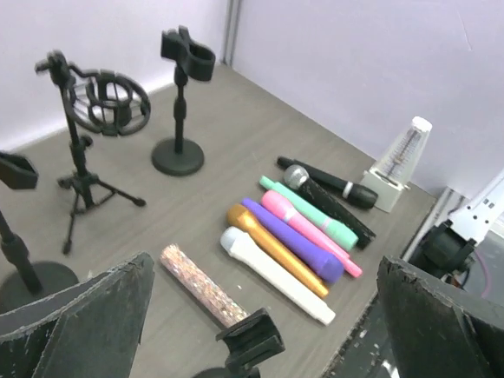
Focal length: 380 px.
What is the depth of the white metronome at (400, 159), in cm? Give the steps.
Real size ≈ 17.7 cm
Edges: (376, 192), (427, 122)
Apparent size = √((427 - 376)² + (192 - 122)²) = 87 px
Distance from the camera = focal length × real size / apparent size = 380 × 17.7 / 87 = 77.3 cm
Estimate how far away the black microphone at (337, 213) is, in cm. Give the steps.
Real size ≈ 22.9 cm
Edges: (286, 169), (370, 242)
Apparent size = √((370 - 286)² + (242 - 169)²) = 111 px
Distance from the camera = focal length × real size / apparent size = 380 × 22.9 / 111 = 78.4 cm
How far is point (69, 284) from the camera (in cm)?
56.4
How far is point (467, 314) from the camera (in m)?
0.083
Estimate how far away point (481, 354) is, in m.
0.075
